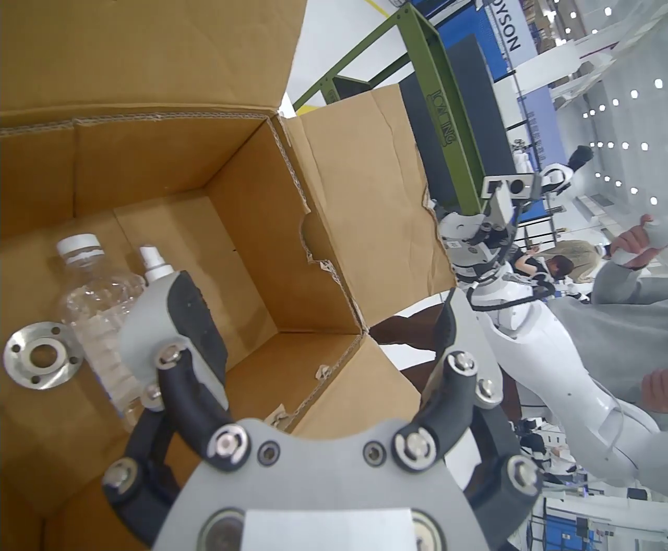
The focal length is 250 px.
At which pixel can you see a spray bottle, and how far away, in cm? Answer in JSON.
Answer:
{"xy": [154, 266], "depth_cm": 24.2}

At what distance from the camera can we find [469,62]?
0.913 metres

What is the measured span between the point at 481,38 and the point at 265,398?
17.062 ft

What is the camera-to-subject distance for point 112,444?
0.689ft

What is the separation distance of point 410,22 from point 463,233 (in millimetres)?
786

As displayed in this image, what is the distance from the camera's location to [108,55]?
0.110 metres

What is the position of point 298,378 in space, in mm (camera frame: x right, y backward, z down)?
(-25, -235, 95)

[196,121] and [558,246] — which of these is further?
[558,246]

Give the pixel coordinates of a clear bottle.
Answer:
(94, 308)

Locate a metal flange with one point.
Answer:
(42, 357)

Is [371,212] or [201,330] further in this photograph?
[371,212]

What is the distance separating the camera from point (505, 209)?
27.7 centimetres

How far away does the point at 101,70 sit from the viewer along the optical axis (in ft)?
0.371

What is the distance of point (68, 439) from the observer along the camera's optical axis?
0.189 metres

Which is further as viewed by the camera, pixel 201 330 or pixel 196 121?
pixel 196 121

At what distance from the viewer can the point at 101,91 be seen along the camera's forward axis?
12.1 centimetres

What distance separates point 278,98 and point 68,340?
10.67 inches

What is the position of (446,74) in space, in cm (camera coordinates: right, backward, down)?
(45.3, -88.0, -75.8)

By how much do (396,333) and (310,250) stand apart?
87.0 centimetres

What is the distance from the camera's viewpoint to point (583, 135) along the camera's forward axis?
4068 mm
